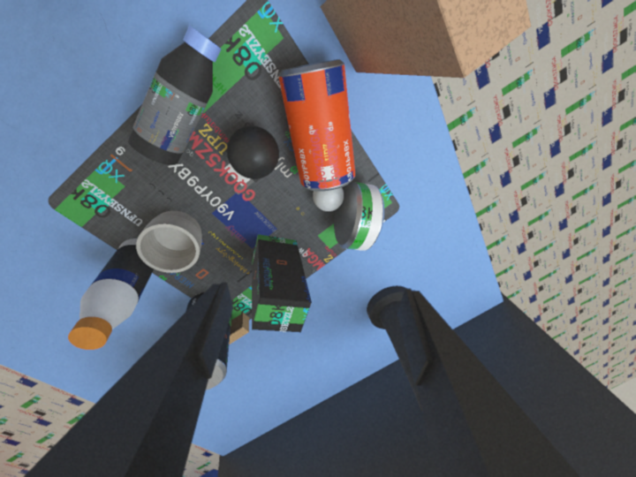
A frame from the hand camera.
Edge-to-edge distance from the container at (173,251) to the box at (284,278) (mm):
69
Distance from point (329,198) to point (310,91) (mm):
125
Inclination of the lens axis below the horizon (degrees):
58
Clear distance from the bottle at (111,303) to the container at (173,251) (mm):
4
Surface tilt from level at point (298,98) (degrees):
40
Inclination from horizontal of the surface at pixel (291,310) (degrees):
0
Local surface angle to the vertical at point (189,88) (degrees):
70
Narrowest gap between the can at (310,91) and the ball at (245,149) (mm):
16
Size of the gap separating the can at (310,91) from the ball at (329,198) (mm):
5
